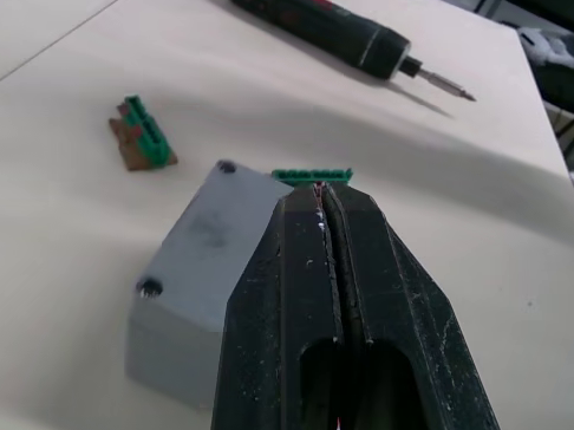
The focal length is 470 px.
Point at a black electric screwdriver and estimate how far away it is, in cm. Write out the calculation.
Location: (323, 7)
Endpoints: (340, 57), (360, 17)
Apparent size = √((360 - 340)² + (57 - 17)²) = 45 px
Real size ≈ 3.5 cm
Distance from the camera = focal length · real size / apparent size = 470 · 3.5 / 45 = 36.6 cm
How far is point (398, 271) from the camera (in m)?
0.065
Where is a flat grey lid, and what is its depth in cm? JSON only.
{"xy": [214, 234], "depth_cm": 15.4}
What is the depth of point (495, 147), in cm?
35.2
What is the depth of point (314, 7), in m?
0.373
